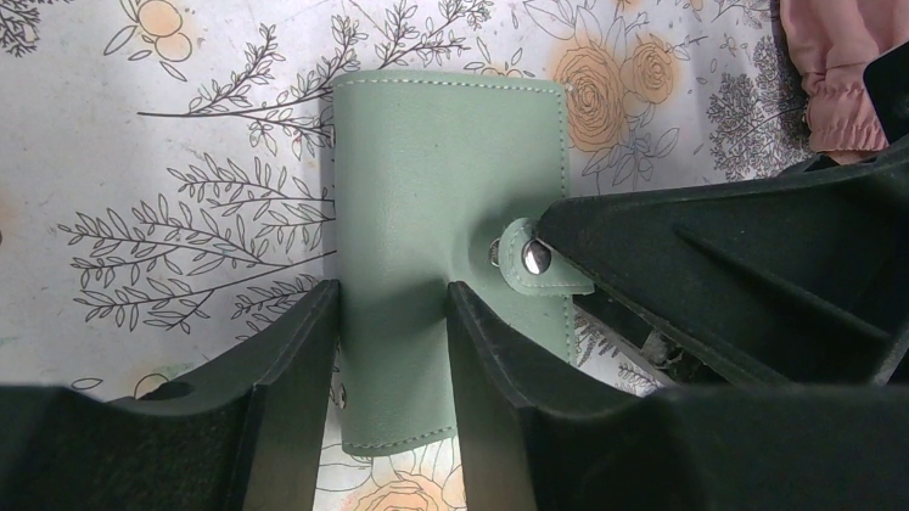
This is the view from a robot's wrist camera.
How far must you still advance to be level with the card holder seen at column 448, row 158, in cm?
I'd say 3 centimeters.
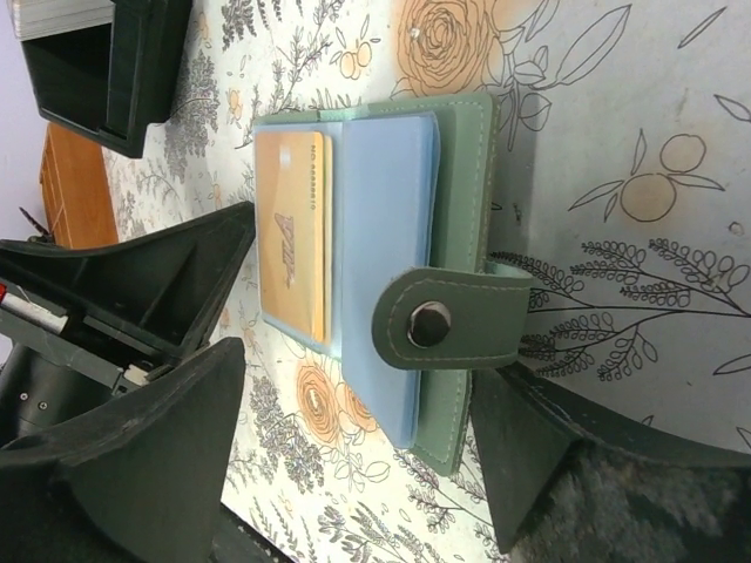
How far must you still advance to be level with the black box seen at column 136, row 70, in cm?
I'd say 20 centimeters.
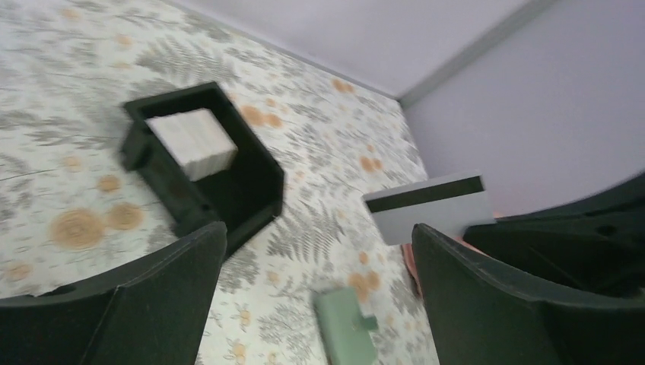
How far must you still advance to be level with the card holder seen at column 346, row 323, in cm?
I'd say 6 centimeters.
